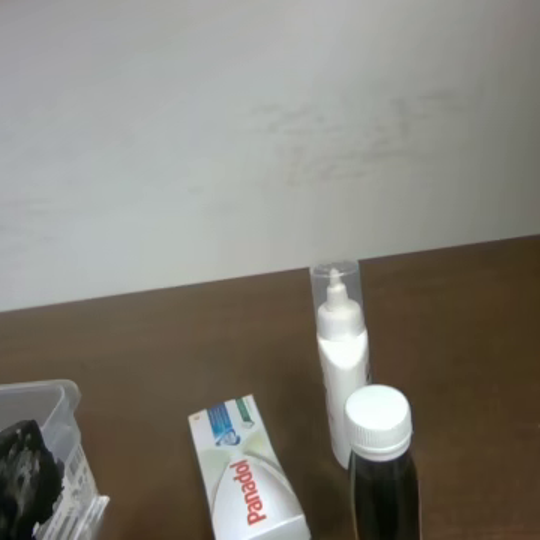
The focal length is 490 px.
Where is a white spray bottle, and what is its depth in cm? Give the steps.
Position in the image: (341, 344)
Edge pixels: (322, 367), (368, 361)
Span in the image = √((368 - 322)² + (367 - 361)²) = 46 px
Actual span ≈ 2.8 cm
Distance = focal length × actual span / span in the image = 490 × 2.8 / 46 = 29.8 cm
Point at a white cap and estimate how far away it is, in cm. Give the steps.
Position in the image: (378, 407)
Edge pixels: (378, 386), (378, 461)
Span in the image = 461 - 386 = 75 px
Actual span ≈ 3.3 cm
Distance = focal length × actual span / span in the image = 490 × 3.3 / 75 = 21.6 cm
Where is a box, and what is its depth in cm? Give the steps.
Position in the image: (251, 497)
Edge pixels: (205, 490), (279, 466)
Span in the image = √((279 - 205)² + (490 - 466)²) = 78 px
Actual span ≈ 4.9 cm
Distance = focal length × actual span / span in the image = 490 × 4.9 / 78 = 30.8 cm
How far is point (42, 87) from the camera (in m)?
0.568
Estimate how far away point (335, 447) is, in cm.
33.5
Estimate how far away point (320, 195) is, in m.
0.618
